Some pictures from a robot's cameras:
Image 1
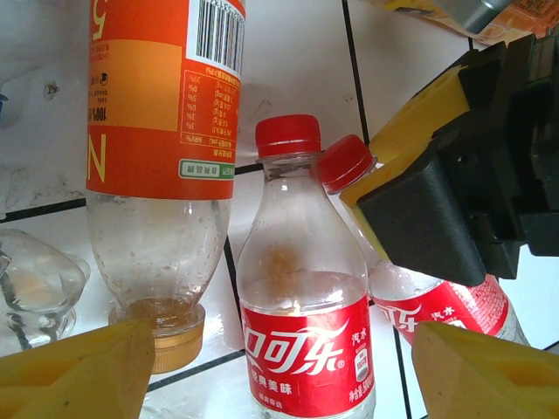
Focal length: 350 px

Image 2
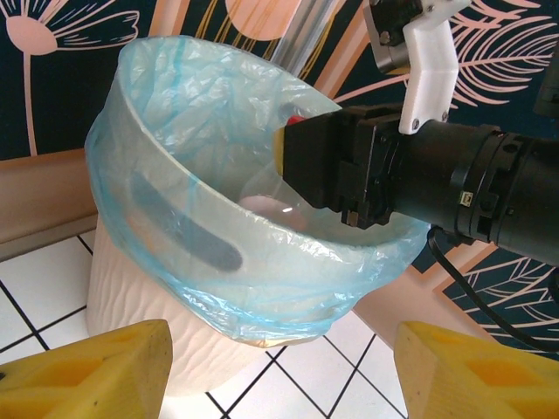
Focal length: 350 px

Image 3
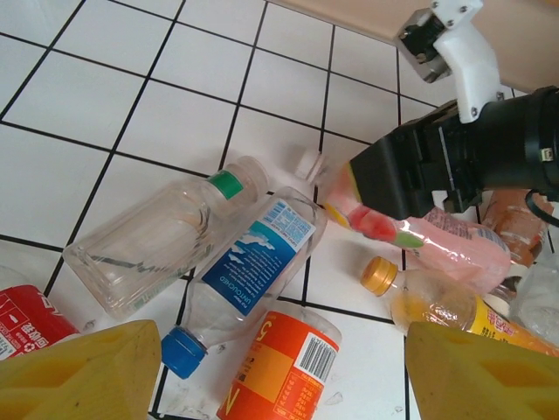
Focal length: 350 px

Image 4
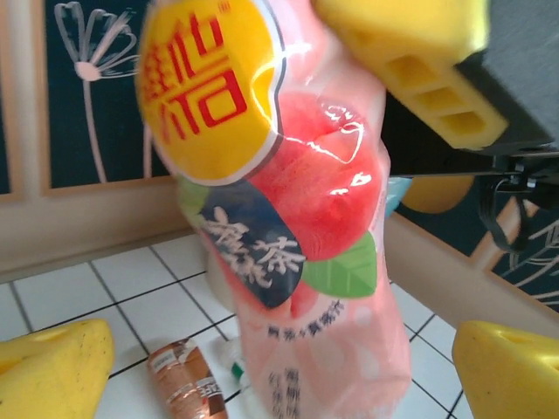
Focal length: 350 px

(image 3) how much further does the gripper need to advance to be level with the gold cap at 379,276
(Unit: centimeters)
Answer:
16.5 cm.
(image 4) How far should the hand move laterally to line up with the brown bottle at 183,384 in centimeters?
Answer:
10.1 cm to the left.
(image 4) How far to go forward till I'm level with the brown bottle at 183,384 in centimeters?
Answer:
17.2 cm.
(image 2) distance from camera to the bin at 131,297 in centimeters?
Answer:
26.3 cm.
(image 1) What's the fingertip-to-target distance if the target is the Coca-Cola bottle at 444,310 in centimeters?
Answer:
11.9 cm.
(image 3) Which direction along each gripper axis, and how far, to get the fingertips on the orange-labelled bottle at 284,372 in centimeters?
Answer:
0.2 cm to the right, then 11.5 cm down, then 8.1 cm forward.
